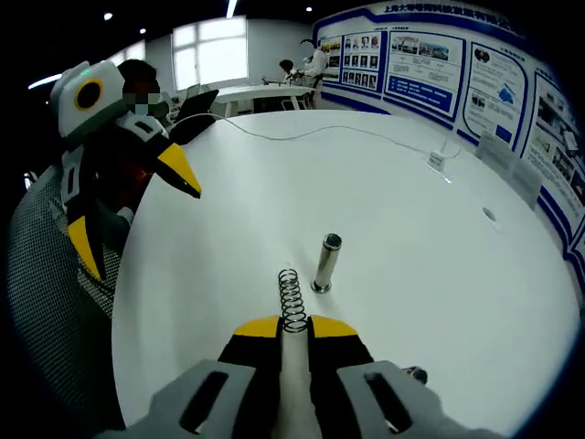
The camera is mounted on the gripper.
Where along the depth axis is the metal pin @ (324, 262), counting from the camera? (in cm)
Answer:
About 12.4 cm.
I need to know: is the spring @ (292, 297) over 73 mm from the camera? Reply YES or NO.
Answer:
YES.
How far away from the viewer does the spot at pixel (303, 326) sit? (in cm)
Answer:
About 13.0 cm.
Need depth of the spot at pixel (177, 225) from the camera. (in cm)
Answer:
About 20.1 cm.
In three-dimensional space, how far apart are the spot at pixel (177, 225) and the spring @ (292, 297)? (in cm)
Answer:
About 16.0 cm.
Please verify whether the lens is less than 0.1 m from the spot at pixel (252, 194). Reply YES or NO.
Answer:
NO.
